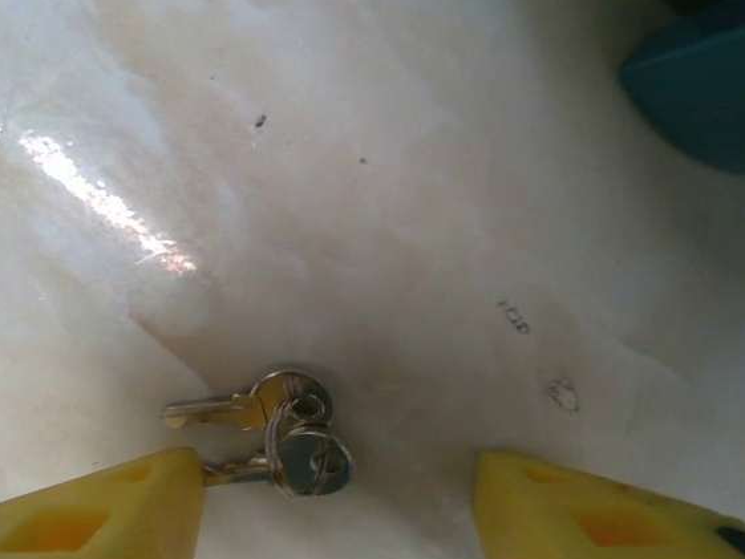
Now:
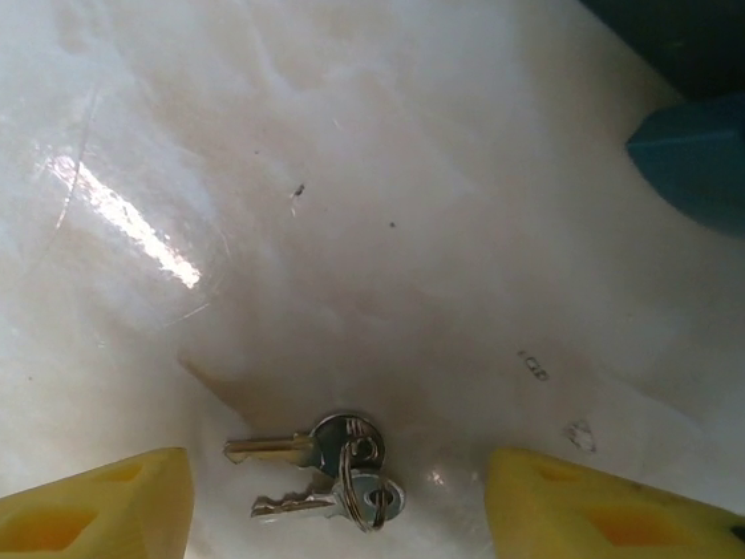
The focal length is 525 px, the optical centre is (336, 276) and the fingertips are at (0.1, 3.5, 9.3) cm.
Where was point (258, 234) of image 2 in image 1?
[215, 171]
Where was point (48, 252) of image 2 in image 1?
out of view
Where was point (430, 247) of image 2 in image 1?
[404, 186]
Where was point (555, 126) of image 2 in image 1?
[542, 50]
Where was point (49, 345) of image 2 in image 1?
out of view
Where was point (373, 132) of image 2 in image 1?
[342, 54]
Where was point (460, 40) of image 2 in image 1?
out of view
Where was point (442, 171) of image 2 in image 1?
[418, 100]
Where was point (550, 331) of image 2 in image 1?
[533, 279]
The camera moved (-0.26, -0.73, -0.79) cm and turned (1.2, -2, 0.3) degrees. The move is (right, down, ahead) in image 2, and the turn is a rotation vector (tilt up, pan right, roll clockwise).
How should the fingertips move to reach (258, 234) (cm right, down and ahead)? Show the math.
In image 1: (215, 171)
Lens distortion: small
Corrected for the turn = (215, 171) rotated by (-1.2, 2, -0.3) degrees = (234, 184)
Disparity in y = 184 - 234 = -50 px
Pixels from centre = 184 - 276 = -92 px
Depth = (focal length × move down - pixels from centre × move ahead) / disparity = (525 × (-0.73) - (-92) × (-0.79)) / (-50) = (-383.25 - 72.68) / (-50) = -455.93 / (-50) = 9.1 cm
Right of the camera = (x - centre x) × depth / focal length = (258 - 336) × 9.1 / 525 = -1.4 cm
Down from the camera = (y - centre y) × depth / focal length = (234 - 276) × 9.1 / 525 = -0.7 cm
From the fingertips = (right, down, depth) - fingertips = (-1.4, -0.7, 9.1) - (0.1, 3.5, 9.3) = (-1.5, -4.2, -0.2) cm
Between the fingers? no
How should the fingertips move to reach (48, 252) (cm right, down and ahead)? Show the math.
In image 1: out of view, so can't triangulate
Depth by eye ≈ 9.3 cm
Right of the camera = (x - centre x) × depth / focal length = (48 - 336) × 9.3 / 525 = -5.1 cm
Down from the camera = (y - centre y) × depth / focal length = (252 - 276) × 9.3 / 525 = -0.4 cm
From the fingertips = (right, down, depth) - fingertips = (-5.1, -0.4, 9.3) - (0.1, 3.5, 9.3) = (-5.2, -3.9, 0.0) cm
Between the fingers? no
